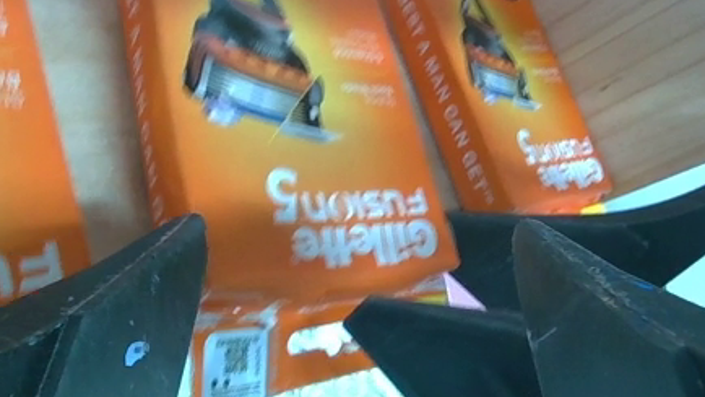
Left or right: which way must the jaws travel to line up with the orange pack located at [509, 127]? Looks like right.
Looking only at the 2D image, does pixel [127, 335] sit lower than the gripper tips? Yes.
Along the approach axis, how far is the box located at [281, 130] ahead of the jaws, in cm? Around 5.0 centimetres forward.
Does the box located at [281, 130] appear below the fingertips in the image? No.
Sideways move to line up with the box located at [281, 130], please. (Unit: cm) Maybe 2.4 centimetres left.
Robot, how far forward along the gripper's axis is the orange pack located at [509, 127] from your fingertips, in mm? 113 millimetres or so.
